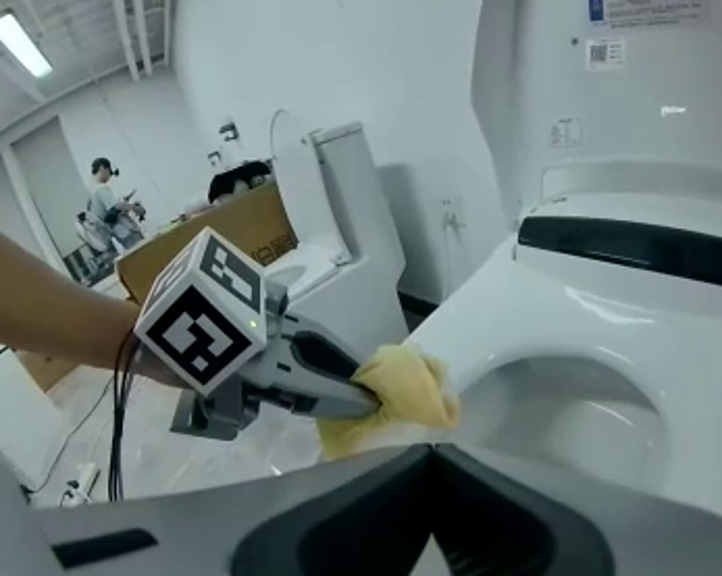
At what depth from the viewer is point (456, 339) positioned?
0.330m

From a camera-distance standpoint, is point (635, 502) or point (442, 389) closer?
point (635, 502)

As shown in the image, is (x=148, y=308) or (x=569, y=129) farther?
(x=569, y=129)

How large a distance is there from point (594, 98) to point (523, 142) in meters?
0.112

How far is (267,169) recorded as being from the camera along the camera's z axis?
45.36 inches

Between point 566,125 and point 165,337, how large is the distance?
0.456 metres

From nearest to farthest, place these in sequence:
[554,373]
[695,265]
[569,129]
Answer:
[695,265] → [569,129] → [554,373]

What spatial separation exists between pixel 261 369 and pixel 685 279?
1.172 ft

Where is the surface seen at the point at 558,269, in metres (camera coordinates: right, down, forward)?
(0.218, -0.022, 0.306)

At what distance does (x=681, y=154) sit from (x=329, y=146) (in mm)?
658

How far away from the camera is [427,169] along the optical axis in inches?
29.74

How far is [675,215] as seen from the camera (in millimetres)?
219

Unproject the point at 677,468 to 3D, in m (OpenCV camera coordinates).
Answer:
(0.211, 0.129, 0.131)

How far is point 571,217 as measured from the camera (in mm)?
305

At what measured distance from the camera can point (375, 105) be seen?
793 mm

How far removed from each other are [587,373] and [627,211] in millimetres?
203

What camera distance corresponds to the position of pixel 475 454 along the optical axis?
8.8cm

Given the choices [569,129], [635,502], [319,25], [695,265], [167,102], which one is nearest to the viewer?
[635,502]

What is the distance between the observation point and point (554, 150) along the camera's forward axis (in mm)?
340

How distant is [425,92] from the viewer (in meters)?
0.634

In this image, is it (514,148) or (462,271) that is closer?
(514,148)

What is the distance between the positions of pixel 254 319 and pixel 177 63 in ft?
13.253

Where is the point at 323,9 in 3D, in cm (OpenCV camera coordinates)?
(-14.5, -79.9, 75.6)
